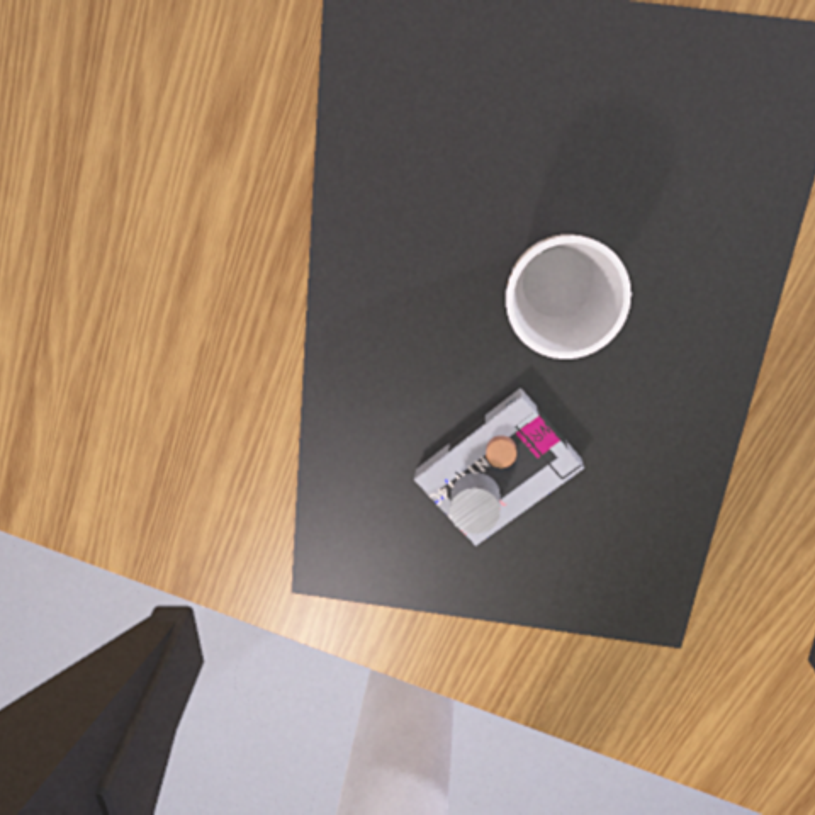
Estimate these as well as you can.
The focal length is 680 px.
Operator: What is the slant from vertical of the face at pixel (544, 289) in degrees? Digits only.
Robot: 90
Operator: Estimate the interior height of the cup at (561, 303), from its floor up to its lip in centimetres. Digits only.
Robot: 4
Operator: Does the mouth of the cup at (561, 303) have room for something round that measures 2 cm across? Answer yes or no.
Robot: Yes.
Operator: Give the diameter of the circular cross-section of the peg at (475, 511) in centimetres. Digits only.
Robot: 2
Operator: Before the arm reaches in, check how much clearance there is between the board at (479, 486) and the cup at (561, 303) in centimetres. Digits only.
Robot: 3
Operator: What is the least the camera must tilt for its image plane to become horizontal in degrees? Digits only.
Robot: 20
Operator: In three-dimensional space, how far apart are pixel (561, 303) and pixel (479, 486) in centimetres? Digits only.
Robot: 9
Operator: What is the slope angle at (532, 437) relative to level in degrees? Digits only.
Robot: 0
